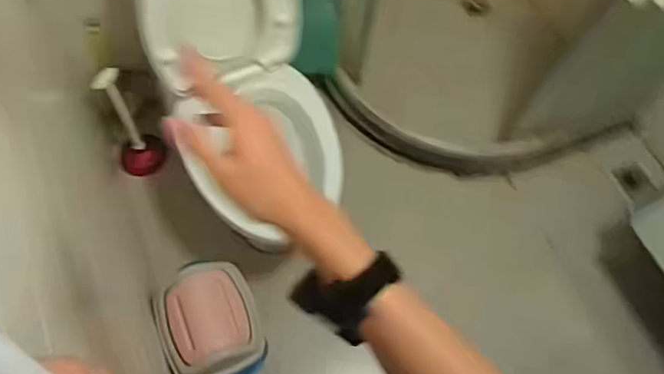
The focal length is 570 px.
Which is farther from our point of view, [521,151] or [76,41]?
[521,151]

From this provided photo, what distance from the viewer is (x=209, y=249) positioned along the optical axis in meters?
1.60

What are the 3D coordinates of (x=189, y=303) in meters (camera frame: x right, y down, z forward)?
(-0.325, 0.264, 1.293)

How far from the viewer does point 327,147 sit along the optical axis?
1.41m

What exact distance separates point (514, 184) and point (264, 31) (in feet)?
2.81

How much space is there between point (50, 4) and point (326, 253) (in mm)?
1110

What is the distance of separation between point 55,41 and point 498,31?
4.522 feet

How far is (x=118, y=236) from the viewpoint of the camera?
5.012ft

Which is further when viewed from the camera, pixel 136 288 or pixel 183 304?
pixel 136 288

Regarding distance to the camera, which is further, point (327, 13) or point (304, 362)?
point (327, 13)

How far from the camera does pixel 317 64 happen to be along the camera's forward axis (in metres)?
1.77

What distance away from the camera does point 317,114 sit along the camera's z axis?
141.8 centimetres

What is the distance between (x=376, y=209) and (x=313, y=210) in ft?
4.90

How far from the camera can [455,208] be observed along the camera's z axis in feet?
6.04

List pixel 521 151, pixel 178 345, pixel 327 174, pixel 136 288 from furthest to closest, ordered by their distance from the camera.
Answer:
pixel 521 151 → pixel 136 288 → pixel 327 174 → pixel 178 345

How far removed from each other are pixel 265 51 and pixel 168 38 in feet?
0.81

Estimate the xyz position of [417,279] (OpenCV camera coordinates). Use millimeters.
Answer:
(279, 302, 1918)

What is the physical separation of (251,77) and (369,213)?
2.222 ft

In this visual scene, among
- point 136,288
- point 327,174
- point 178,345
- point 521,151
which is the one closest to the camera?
point 178,345

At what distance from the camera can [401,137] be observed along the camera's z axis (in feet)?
6.14

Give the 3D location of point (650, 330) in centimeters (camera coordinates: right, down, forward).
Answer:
(80.0, 36.0, 150.4)

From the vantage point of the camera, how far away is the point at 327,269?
41.7 centimetres

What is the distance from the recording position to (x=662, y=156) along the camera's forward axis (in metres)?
1.76
